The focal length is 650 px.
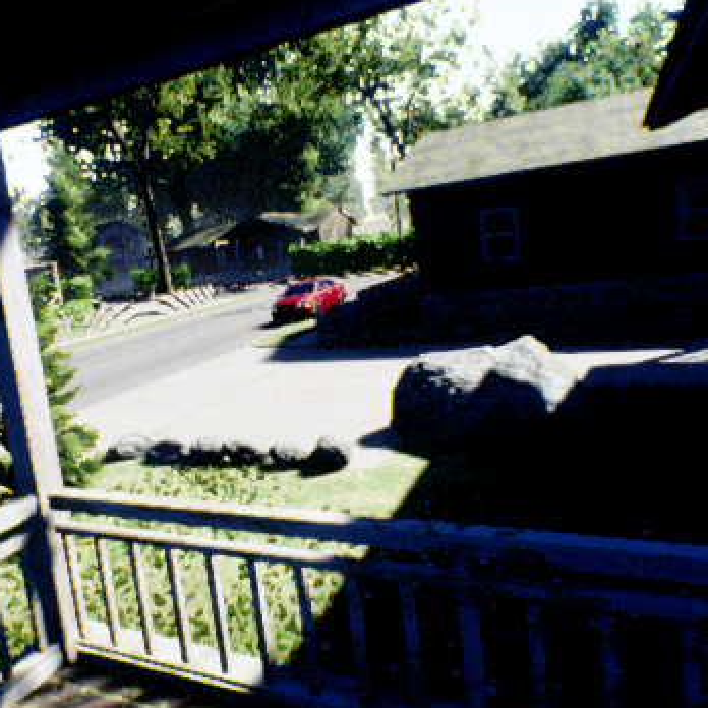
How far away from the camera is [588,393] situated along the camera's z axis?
40.4 ft

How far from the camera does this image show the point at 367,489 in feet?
29.3

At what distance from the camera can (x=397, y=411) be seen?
11.2 metres

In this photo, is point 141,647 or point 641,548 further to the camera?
point 141,647

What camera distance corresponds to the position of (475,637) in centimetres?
295

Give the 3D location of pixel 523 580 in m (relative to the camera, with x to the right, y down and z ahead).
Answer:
(0.66, 0.93, 2.86)

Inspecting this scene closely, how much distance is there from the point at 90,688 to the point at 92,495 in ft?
3.63

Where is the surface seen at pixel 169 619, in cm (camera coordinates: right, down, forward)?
(-174, 249, 595)

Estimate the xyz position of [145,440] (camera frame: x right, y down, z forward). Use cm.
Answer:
(-374, 155, 1117)

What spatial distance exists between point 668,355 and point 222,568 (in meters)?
11.4

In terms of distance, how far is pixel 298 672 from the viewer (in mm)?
3561

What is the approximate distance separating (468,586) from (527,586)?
0.76 feet

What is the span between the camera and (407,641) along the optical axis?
3067mm

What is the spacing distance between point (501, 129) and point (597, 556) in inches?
899

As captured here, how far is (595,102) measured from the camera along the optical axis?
23.4 metres

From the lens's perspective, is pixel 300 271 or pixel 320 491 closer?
pixel 320 491

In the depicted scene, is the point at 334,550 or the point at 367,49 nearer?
the point at 334,550

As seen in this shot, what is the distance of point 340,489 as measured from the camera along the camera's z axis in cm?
899

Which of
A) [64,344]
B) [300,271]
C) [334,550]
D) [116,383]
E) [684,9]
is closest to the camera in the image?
[684,9]

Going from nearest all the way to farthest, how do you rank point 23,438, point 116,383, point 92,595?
point 23,438 < point 92,595 < point 116,383

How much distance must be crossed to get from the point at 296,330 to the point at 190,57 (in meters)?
21.3

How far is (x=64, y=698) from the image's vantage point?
3.50 meters

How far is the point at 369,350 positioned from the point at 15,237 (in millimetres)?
15839
